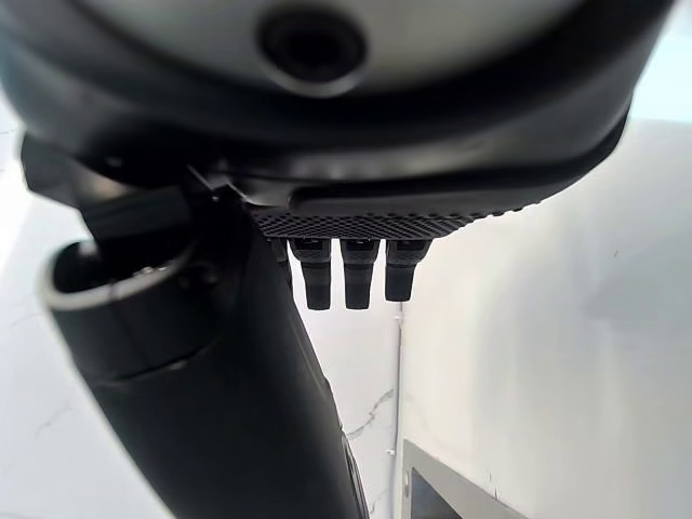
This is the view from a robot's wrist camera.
pixel (9, 354)/pixel (313, 217) farther from lens: Pixel (9, 354).
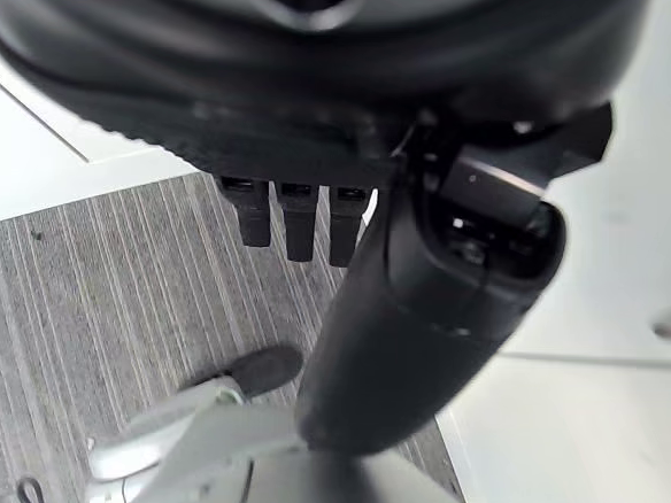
pixel (167, 498)/pixel (657, 149) farther from lens: Pixel (657, 149).
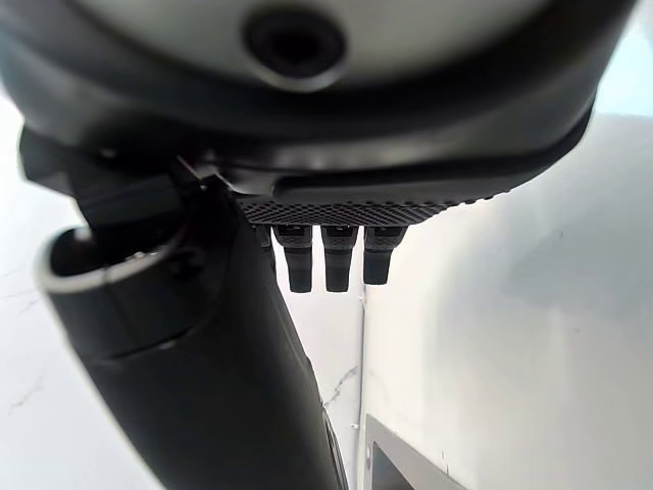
pixel (578, 243)/pixel (196, 183) farther from lens: Pixel (578, 243).
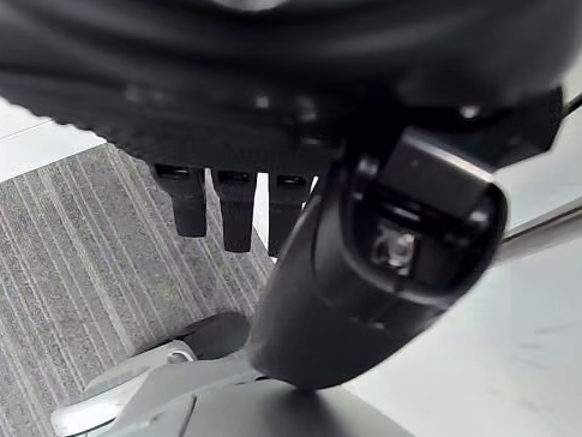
pixel (233, 196)/pixel (101, 207) farther from lens: Pixel (101, 207).
